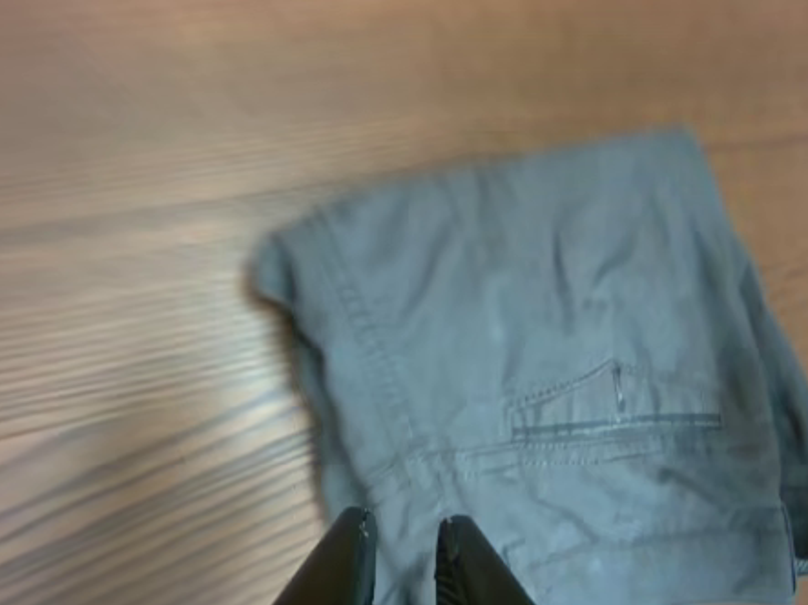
**Question:** Tell me whether the jaws would still fall short of the grey cloth @ <557, 387> once pushed 4 inches along their axis. Write 1 for yes and 0 for no.
**Answer:** 1

